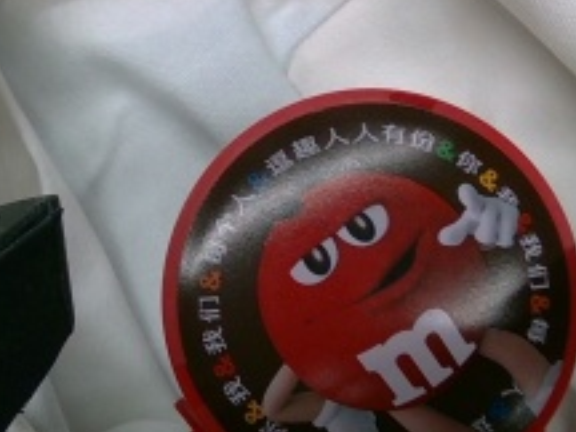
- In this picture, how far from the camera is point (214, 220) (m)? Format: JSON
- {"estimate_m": 0.088}
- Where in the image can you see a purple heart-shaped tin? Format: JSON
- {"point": null}
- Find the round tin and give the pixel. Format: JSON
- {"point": [372, 302]}
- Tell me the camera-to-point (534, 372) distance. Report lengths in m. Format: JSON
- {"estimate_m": 0.084}
